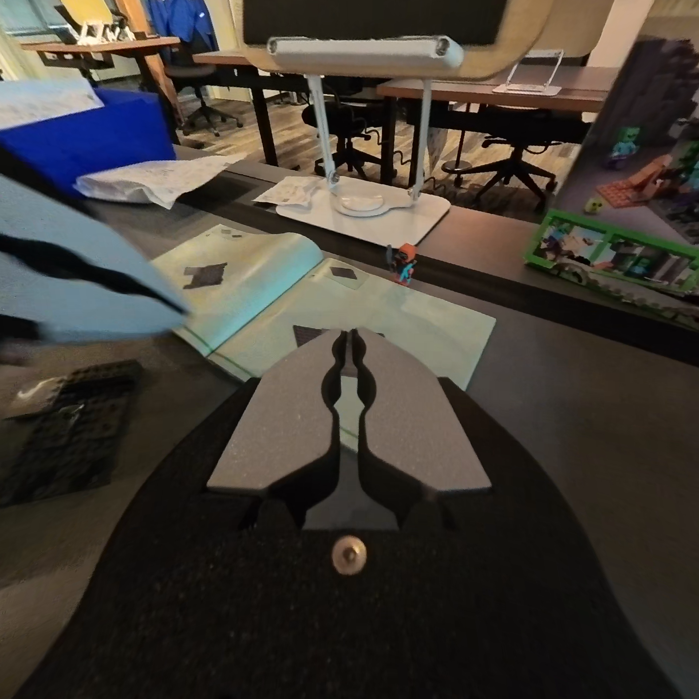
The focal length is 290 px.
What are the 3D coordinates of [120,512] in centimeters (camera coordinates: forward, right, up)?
(17.7, -13.8, -9.8)

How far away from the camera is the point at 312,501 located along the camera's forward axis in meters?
0.074

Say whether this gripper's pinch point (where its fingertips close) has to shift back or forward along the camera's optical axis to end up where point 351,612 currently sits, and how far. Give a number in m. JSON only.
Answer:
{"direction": "back", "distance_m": 0.101}

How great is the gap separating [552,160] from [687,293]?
3095 mm

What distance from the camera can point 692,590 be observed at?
0.146 m

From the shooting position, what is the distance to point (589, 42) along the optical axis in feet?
3.404

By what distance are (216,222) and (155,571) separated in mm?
460

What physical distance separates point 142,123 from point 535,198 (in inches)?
91.00

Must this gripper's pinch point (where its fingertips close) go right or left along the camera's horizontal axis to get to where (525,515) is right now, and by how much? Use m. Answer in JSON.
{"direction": "right", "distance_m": 0.035}

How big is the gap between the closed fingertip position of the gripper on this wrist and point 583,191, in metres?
0.280

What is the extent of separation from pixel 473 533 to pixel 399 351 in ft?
0.208

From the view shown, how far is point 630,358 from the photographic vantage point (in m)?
0.241

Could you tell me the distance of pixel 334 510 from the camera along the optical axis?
0.571 ft

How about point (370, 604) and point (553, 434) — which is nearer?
point (370, 604)

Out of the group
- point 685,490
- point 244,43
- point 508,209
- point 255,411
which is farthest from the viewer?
point 508,209

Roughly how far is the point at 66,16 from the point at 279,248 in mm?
3807

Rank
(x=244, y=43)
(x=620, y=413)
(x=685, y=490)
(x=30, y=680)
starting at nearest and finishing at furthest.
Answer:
(x=30, y=680), (x=685, y=490), (x=620, y=413), (x=244, y=43)

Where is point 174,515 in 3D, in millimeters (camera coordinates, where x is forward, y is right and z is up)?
(59, -35, -33)

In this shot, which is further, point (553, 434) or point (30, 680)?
point (553, 434)

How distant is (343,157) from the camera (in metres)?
2.167

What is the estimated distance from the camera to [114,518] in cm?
17.5

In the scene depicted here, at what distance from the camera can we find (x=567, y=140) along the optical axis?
1167mm

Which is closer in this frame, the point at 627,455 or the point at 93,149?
the point at 627,455

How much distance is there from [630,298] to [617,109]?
0.518 ft

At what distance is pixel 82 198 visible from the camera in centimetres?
49.3

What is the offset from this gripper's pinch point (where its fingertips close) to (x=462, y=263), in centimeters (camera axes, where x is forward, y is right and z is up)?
(19.3, 12.9, 9.0)

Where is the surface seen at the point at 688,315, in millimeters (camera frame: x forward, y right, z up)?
(255, 295, 30)
